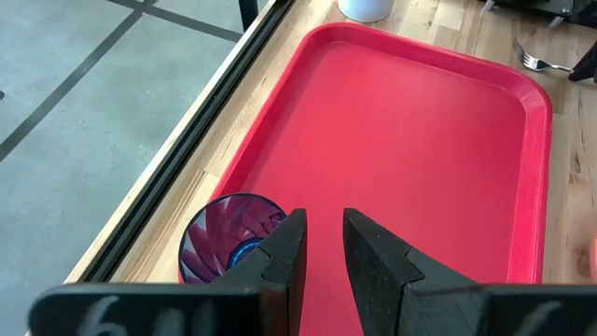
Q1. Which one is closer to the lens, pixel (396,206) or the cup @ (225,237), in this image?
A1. cup @ (225,237)

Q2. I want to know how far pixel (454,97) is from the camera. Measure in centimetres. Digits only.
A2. 43.4

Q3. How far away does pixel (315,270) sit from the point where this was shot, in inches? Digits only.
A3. 13.0

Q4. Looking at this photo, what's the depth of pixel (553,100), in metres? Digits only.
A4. 0.432

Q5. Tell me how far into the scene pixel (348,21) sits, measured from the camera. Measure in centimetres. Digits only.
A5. 50.8

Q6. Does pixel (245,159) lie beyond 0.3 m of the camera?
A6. Yes

